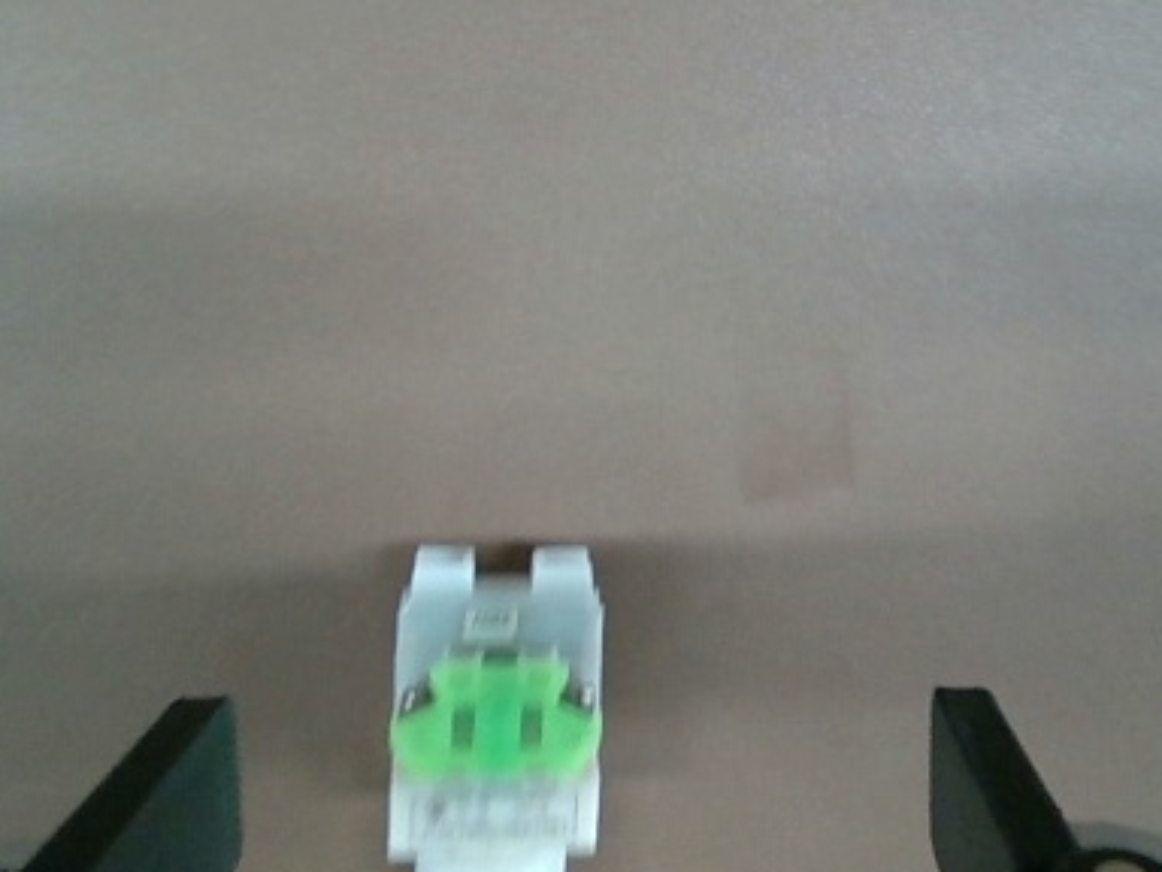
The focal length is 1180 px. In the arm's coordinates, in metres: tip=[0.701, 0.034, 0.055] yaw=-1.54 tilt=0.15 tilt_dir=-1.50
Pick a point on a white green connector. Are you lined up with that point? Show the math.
White green connector: pixel (488, 746)
Spot straight below the gripper: (567, 592)
Error right in the picture ~ -0.015 m
Error up in the picture ~ -0.024 m
Picture right, in the arm's axes = (cos(yaw), sin(yaw)) = (cos(-1.54), sin(-1.54)) = (0.031, -1.000)
Picture up, in the arm's axes = (-sin(yaw), cos(yaw)) = (1.000, 0.031)
Move = error right * picture right + error up * picture up = -0.015 * (0.031, -1.000) + (-0.024) * (1.000, 0.031) = (-0.024, 0.014) m
Goal = tip + move = (0.701, 0.034) + (-0.024, 0.014) = (0.677, 0.048) m
Distance to move = sqrt((-0.024)**2 + 0.014**2) = 0.028 m
Lined up (within 0.02 m)? 0.028 >= 0.02, so no
